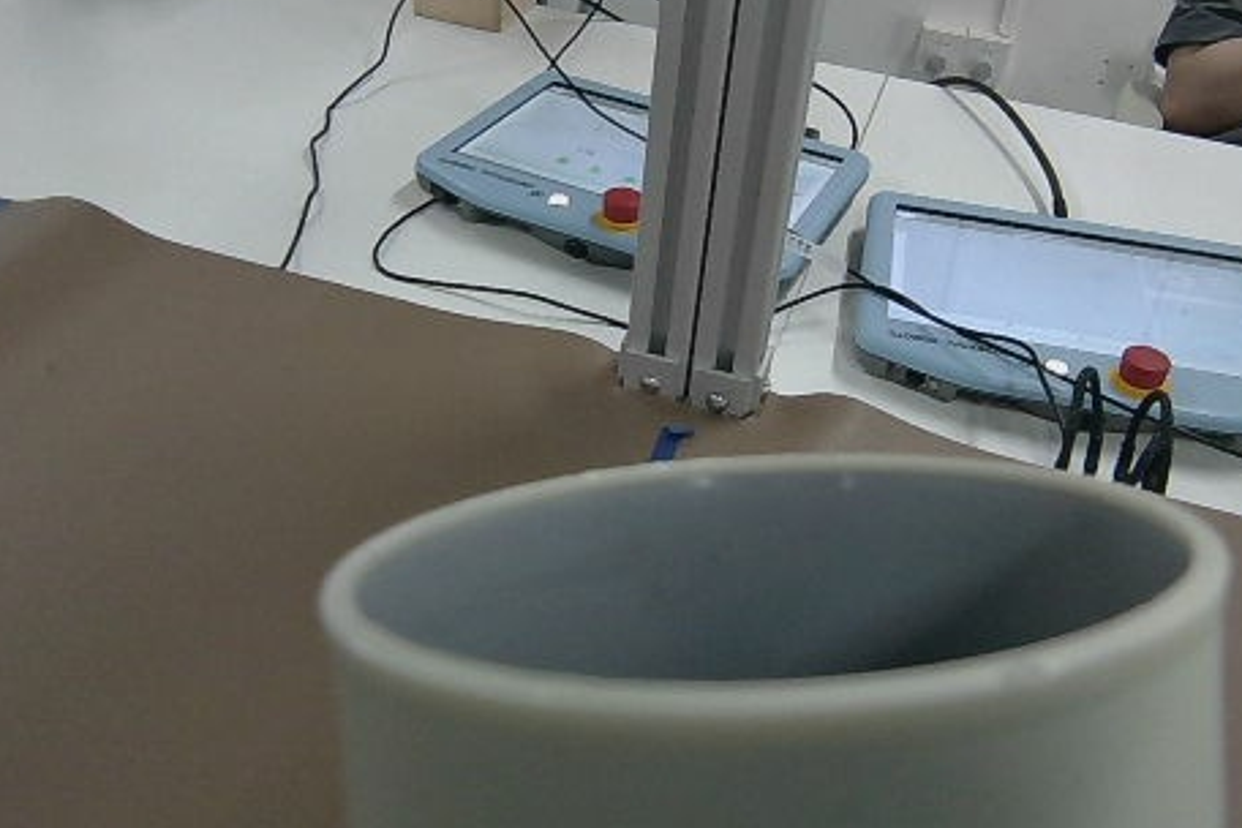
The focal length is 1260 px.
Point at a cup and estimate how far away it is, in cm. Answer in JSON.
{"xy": [796, 714], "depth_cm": 10.4}
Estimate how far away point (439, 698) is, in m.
0.11
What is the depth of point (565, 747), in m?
0.11
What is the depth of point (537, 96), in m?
1.05
